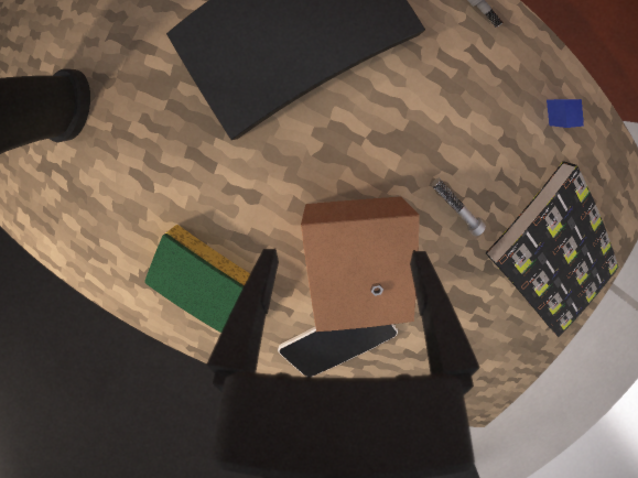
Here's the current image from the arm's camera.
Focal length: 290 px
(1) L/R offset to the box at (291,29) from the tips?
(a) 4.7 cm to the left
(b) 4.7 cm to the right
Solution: a
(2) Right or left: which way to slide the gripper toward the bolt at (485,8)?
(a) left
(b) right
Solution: b
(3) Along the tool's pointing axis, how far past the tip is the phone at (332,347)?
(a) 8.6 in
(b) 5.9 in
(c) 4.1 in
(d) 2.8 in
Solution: d
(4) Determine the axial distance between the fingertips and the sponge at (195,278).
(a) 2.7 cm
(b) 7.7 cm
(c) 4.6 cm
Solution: b
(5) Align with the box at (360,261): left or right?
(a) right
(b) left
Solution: a
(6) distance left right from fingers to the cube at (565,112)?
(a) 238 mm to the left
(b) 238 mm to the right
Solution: b
